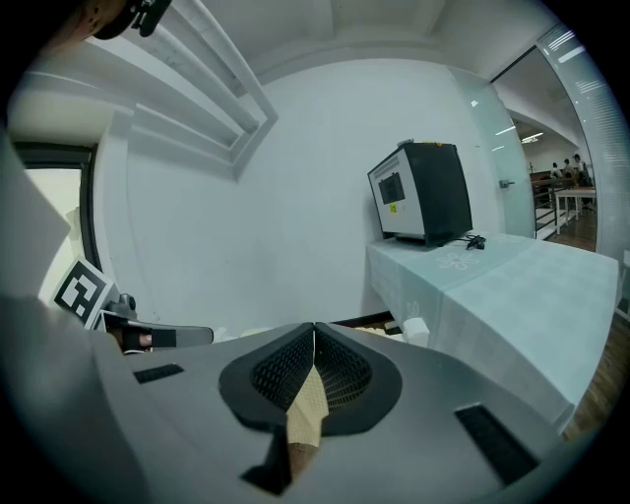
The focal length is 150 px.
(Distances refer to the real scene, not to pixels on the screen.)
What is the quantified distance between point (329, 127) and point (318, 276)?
49.28 inches

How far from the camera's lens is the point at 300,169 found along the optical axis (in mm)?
1111

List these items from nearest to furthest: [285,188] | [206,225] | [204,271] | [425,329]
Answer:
[425,329]
[204,271]
[206,225]
[285,188]

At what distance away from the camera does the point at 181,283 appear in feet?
1.883

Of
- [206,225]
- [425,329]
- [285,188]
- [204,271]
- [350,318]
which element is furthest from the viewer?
[350,318]

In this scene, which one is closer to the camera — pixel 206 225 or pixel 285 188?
pixel 206 225

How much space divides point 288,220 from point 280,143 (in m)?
0.679

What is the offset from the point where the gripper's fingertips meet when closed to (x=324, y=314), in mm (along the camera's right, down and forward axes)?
(88, 537, 1206)

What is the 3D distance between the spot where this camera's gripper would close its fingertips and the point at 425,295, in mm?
465

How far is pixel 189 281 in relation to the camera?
2.042ft

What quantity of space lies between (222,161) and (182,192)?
60.0 cm

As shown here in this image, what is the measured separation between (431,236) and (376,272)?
0.460m

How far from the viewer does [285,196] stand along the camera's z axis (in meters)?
1.170

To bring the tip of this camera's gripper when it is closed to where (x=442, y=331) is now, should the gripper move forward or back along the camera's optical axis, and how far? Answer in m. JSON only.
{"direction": "forward", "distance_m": 0.205}

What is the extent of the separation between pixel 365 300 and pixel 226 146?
6.389 feet

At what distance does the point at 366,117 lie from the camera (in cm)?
94.1

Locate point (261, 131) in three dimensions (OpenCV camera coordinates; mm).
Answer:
(-491, -1083, 1087)

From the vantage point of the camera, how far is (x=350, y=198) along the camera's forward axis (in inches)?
43.09

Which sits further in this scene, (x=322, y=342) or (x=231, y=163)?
(x=231, y=163)

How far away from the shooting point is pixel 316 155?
1070mm

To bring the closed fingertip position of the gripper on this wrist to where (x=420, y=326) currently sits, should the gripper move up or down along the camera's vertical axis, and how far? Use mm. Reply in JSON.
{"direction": "down", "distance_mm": 39}

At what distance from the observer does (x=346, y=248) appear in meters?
1.170

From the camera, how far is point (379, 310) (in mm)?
1214

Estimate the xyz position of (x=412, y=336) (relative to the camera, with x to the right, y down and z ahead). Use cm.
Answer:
(11.6, 10.2, 14.5)

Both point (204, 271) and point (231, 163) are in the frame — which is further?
point (231, 163)

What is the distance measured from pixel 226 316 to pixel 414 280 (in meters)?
0.999

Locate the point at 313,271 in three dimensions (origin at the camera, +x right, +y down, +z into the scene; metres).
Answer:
(-0.018, 0.172, 1.251)
